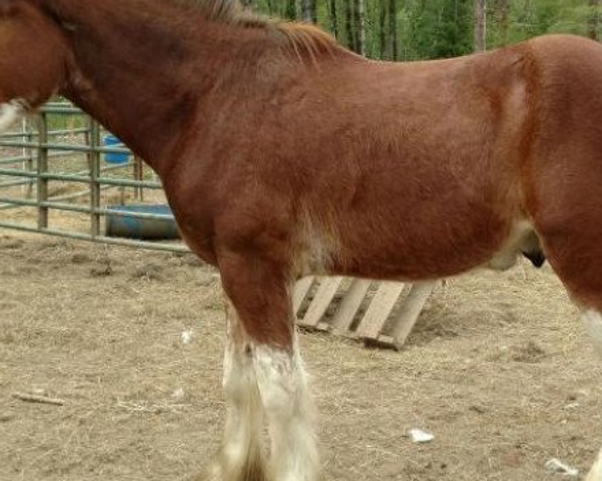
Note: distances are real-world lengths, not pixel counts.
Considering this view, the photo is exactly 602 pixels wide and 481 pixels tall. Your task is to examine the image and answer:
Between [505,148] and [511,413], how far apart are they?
214 cm

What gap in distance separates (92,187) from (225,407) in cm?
369

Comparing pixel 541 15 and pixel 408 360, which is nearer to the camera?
pixel 408 360

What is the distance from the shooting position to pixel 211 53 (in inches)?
124

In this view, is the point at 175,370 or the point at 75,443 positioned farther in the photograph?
the point at 175,370

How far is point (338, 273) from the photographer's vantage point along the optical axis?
3113 millimetres

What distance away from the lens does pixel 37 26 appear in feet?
9.83

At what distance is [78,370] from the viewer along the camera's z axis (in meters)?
5.20

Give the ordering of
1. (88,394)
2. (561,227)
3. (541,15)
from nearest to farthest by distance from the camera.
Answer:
(561,227)
(88,394)
(541,15)

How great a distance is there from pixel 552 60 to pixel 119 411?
10.1 feet

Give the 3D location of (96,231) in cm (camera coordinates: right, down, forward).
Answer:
(-196, -9, 759)

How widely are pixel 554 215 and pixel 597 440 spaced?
6.14 ft

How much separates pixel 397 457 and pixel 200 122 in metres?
1.97

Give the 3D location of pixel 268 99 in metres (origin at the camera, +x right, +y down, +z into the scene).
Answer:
(-0.12, -0.55, 3.04)

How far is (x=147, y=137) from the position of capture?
318 centimetres

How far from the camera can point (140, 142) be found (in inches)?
126

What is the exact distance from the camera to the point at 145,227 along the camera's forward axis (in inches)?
312

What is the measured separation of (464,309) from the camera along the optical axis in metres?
6.23

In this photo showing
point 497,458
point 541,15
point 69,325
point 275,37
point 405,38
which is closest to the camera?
point 275,37

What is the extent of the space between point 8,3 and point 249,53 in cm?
91

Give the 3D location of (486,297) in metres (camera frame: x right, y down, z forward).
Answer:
(1.56, 0.48, 6.52)

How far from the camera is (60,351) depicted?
18.4ft

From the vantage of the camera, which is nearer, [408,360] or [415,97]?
[415,97]
